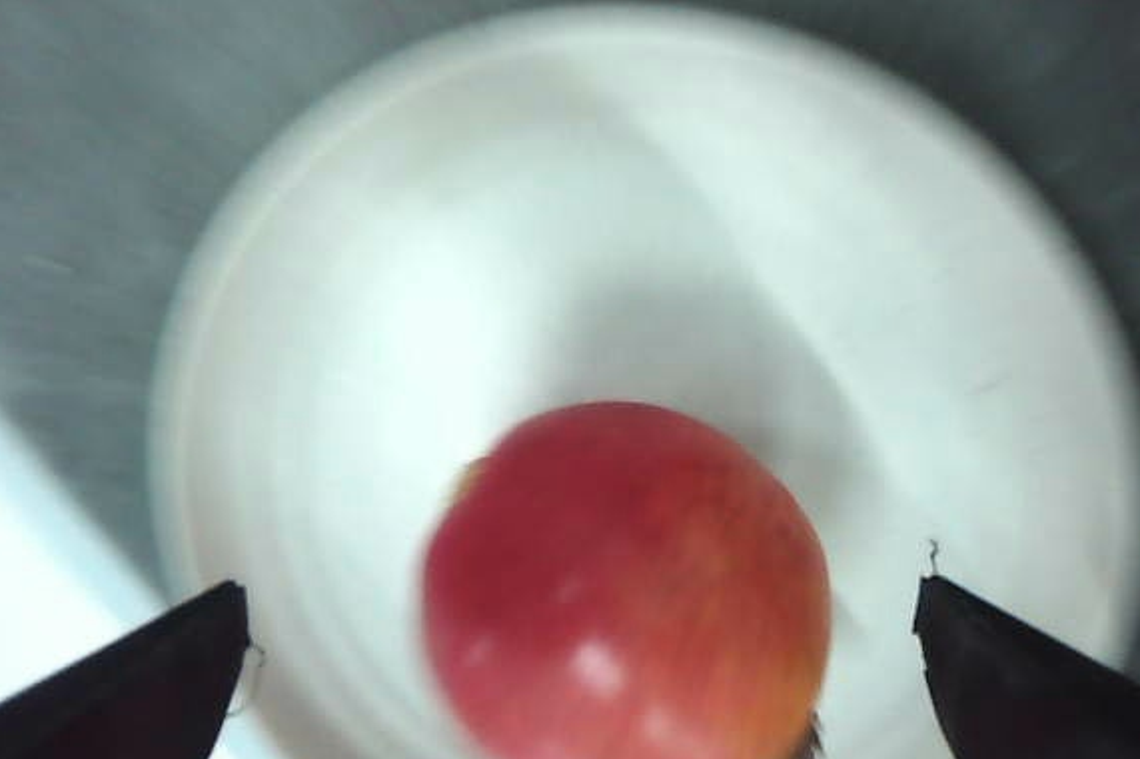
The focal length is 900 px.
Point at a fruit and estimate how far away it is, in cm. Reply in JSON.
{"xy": [629, 600], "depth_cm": 13.5}
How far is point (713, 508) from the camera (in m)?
0.14
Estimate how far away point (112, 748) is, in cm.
8.5
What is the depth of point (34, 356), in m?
0.22
